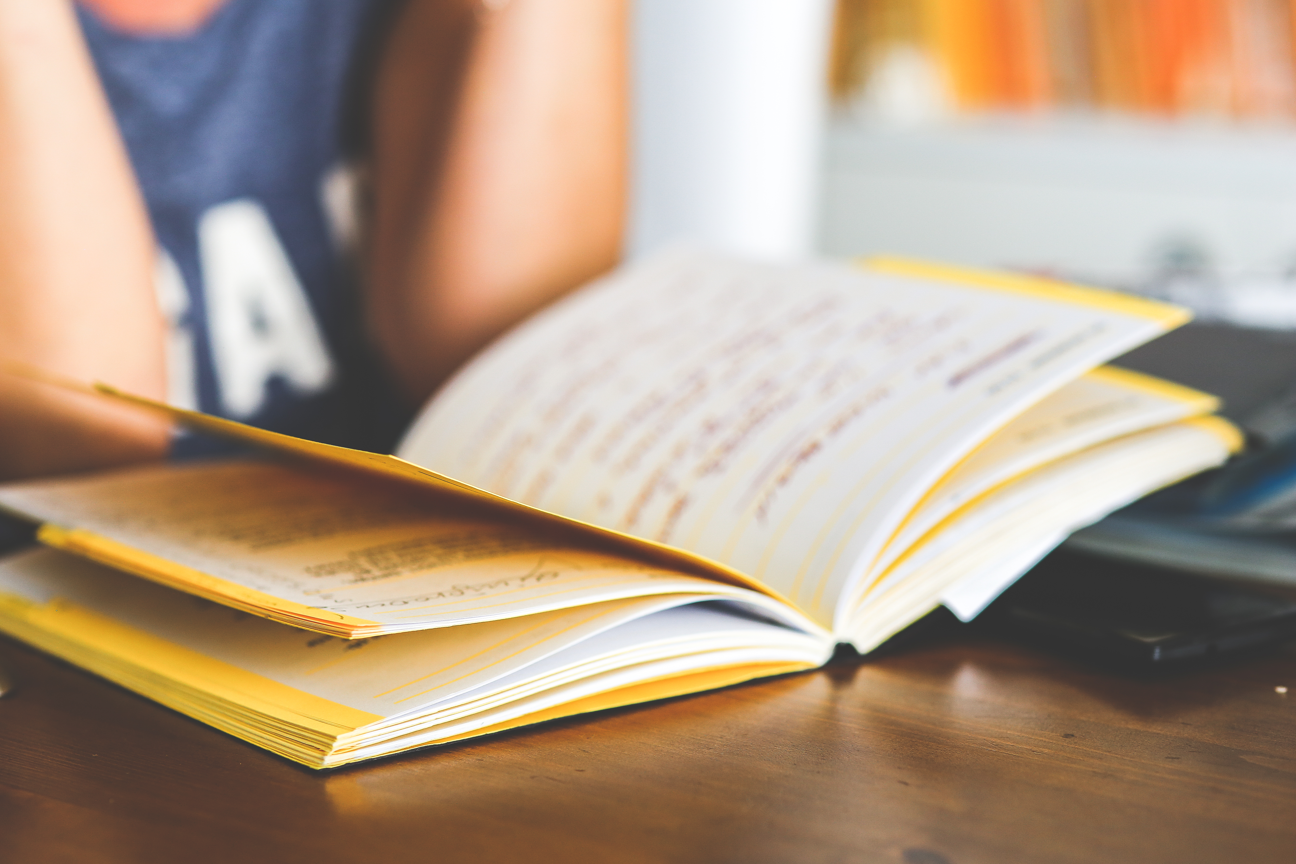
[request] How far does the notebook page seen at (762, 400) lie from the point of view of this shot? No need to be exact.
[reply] 15 in.
